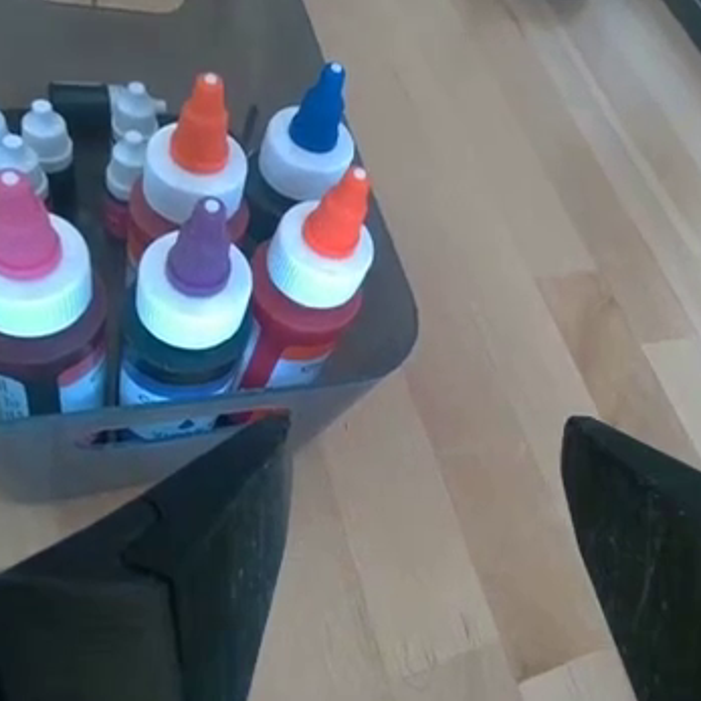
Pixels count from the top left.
Measured only along the gripper's pointing direction, how far away from the fingertips is the orange-tipped bottle at (314, 263)? Round it.
Approximately 6 cm

am I lined up on the orange-tipped bottle at (314, 263) to within 5 cm
Yes

